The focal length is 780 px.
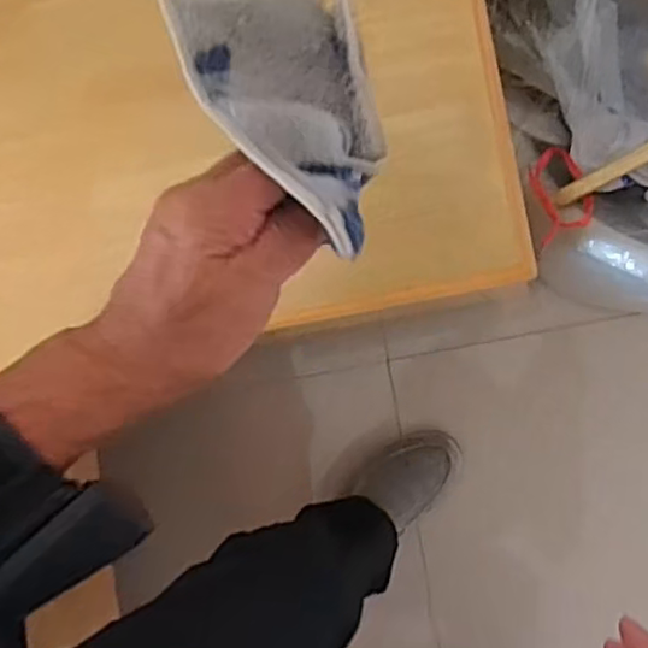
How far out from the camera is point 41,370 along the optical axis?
0.35m

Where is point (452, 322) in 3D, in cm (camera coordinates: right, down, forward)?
(17.8, -0.4, 103.8)

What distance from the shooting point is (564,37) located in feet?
2.15

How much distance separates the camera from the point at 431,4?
0.56m

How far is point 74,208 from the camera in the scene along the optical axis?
650mm

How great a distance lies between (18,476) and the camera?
1.129ft

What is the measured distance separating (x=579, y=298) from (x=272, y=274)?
0.75 m

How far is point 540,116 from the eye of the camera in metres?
0.76

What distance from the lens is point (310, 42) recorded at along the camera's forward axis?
1.261ft

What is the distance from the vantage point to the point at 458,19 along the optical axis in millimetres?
555

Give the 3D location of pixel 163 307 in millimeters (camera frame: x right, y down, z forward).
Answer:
(-64, -8, 340)

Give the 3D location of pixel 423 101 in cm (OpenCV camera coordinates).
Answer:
(7.4, -16.2, 55.3)

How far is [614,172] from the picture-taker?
0.68 meters

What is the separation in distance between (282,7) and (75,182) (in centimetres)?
31.8

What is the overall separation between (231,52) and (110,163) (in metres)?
0.29

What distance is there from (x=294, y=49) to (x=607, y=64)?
40.6 centimetres

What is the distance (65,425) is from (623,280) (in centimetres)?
48.0

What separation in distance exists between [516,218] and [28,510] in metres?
0.36
